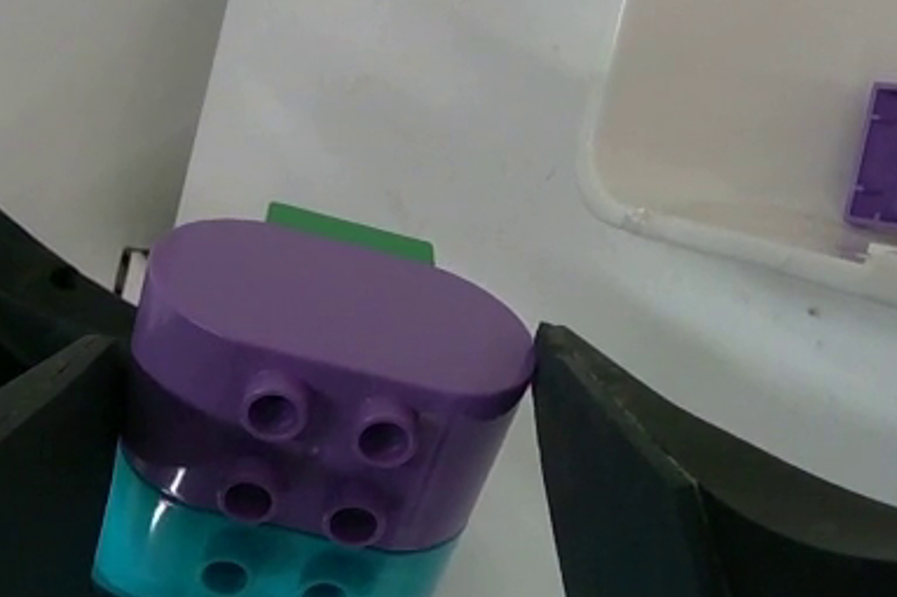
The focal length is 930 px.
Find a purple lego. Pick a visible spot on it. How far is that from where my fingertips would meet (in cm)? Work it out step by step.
Where the fingertips would meet: at (328, 348), depth ≈ 14.9 cm
Purple lego: at (326, 387), depth ≈ 12.6 cm
Ahead = object depth - fingertip depth = 12.6 - 14.9 = -2.3 cm
Right of the fingertips ≈ 0.1 cm
Down from the fingertips ≈ 0.2 cm
Distance = √(ahead² + right² + down²) = √((-2.3)² + 0.1² + 0.2²) = 2.3 cm
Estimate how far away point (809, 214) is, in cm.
20.5
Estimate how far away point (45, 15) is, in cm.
63.6
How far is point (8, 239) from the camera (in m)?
0.233
